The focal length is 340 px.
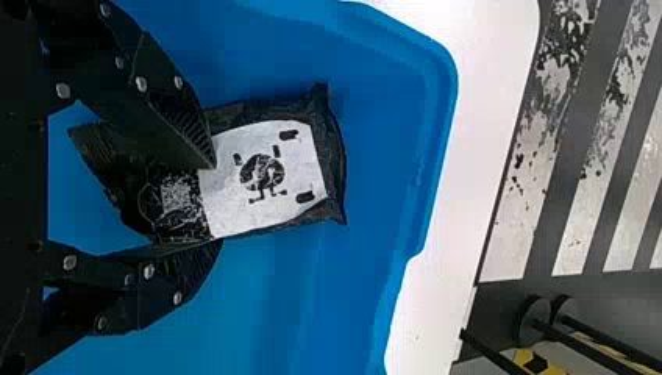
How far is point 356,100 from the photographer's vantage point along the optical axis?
0.222 m

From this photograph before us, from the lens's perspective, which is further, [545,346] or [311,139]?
[545,346]

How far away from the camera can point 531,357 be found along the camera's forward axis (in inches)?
79.28

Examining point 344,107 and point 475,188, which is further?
point 475,188

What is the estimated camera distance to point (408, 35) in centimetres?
17.1

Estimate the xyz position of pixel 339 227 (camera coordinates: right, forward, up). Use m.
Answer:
(0.006, 0.232, -0.028)

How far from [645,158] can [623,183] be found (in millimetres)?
307

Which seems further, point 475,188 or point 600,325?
point 600,325

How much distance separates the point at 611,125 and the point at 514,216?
3.229 ft

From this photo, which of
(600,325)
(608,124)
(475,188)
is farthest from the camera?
(600,325)

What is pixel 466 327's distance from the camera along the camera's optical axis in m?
1.743

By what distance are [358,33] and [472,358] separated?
2.087 meters

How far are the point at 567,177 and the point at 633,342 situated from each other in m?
2.436

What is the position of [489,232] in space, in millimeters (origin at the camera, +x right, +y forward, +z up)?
(776, 1653, -225)

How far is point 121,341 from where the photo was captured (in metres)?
0.196

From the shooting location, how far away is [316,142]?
0.617 feet

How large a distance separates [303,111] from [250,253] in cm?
10.5

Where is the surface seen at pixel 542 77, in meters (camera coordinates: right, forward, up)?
(1.011, 1.605, 0.522)

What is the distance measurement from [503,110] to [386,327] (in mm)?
241

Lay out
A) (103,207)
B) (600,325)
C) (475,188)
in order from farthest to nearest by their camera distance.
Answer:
(600,325) → (475,188) → (103,207)

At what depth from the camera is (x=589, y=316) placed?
2.518 m

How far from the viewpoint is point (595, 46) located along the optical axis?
5.837ft

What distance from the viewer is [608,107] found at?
1.977 m
